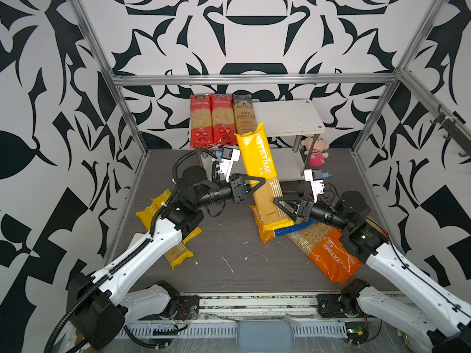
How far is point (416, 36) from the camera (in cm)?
82.9
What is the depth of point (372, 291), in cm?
63.8
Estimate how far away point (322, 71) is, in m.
0.96
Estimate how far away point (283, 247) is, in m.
0.89
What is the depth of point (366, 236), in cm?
54.2
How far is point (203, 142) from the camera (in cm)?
74.9
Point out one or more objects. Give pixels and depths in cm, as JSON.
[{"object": "pink plush pig toy", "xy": [319, 154], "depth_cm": 114.7}, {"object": "grey blue pad", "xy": [252, 335], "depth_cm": 68.0}]
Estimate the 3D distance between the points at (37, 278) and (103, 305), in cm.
40.5
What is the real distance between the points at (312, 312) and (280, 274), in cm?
15.3
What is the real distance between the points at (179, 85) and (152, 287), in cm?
80.7
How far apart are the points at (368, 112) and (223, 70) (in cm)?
74.8
